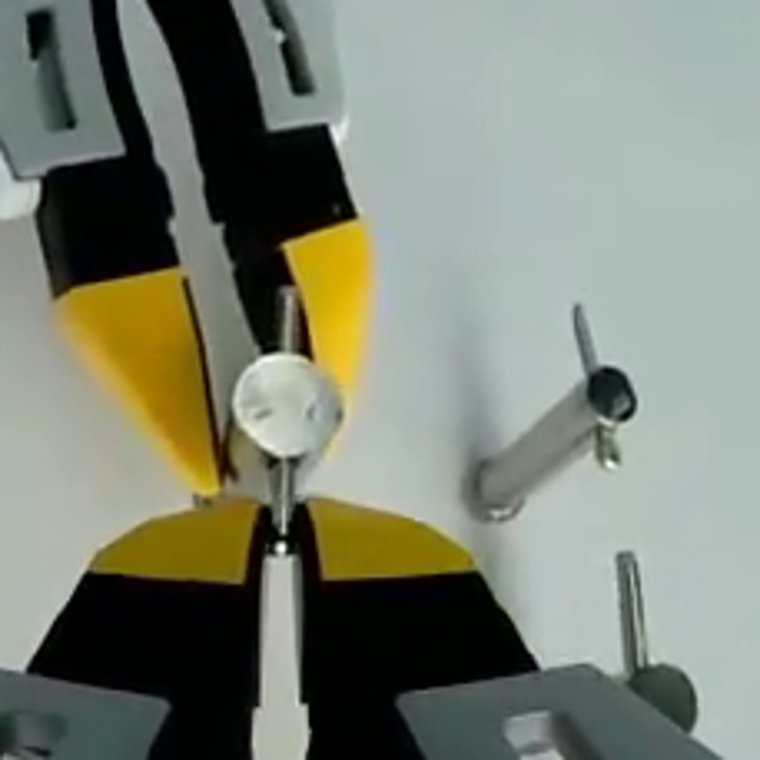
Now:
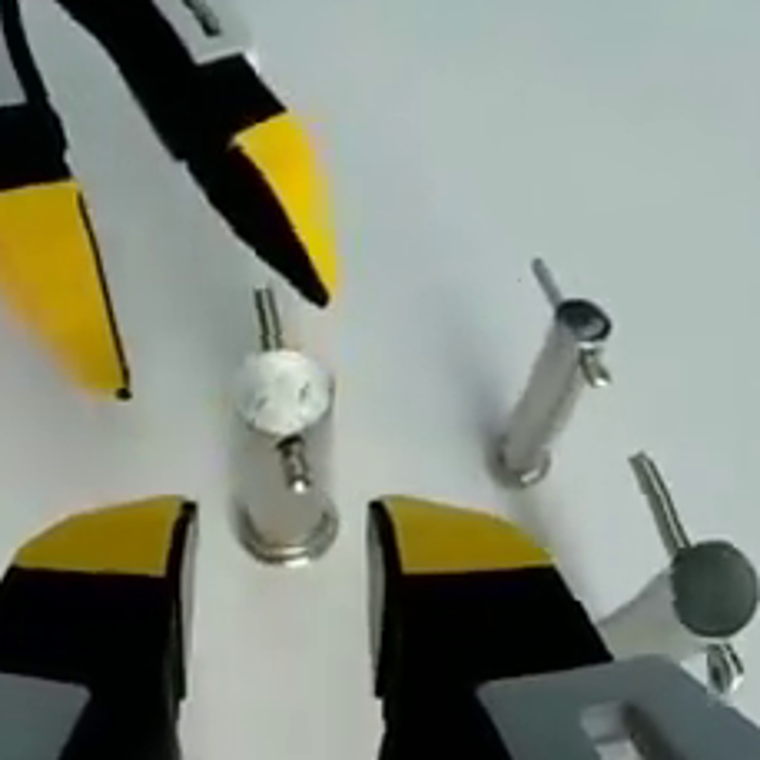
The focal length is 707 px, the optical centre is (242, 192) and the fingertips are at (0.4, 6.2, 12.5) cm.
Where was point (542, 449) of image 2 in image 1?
[522, 492]
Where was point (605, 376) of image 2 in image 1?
[615, 458]
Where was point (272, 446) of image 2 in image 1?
[265, 459]
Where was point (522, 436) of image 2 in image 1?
[507, 473]
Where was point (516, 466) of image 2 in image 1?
[490, 498]
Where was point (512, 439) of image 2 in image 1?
[494, 470]
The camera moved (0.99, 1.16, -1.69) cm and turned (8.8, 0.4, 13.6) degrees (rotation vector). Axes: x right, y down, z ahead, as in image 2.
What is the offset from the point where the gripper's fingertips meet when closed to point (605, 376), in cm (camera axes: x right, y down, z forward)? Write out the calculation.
In image 1: (615, 458)
Lens distortion: noticeable, but triangulation still works here
With the camera's turn undone = (615, 458) rotated by (-8.8, -0.4, -13.6) degrees = (700, 484)
Shift in y = 484 - 376 = 108 px
Pixels from centre = 484 - 192 = 292 px
Depth = (focal length * move down - pixels from centre * move ahead) / shift = (707 * 1.16 - 292 * (-1.69)) / 108 = (820.12 - (-493.48)) / 108 = 1313.6 / 108 = 12.2 cm
Right of the camera ≈ 7.1 cm
Down from the camera ≈ 3.6 cm
From the fingertips = (right, down, depth) - fingertips = (7.1, 3.6, 12.2) - (0.4, 6.2, 12.5) = (6.7, -2.6, -0.3) cm
Would closing now pinch that exact spot? no
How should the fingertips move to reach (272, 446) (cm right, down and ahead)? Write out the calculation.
In image 1: (265, 459)
Lens distortion: small
With the camera's turn undone = (265, 459) rotated by (-8.8, -0.4, -13.6) degrees = (342, 577)
Shift in y = 577 - 446 = 131 px
Pixels from centre = 577 - 192 = 385 px
Depth = (focal length * move down - pixels from centre * move ahead) / shift = (707 * 1.16 - 385 * (-1.69)) / 131 = (820.12 - (-650.65)) / 131 = 1470.77 / 131 = 11.2 cm
Right of the camera ≈ 0.5 cm
Down from the camera ≈ 4.2 cm
From the fingertips = (right, down, depth) - fingertips = (0.5, 4.2, 11.2) - (0.4, 6.2, 12.5) = (0.1, -2.0, -1.3) cm
Would closing now pinch that exact spot? no
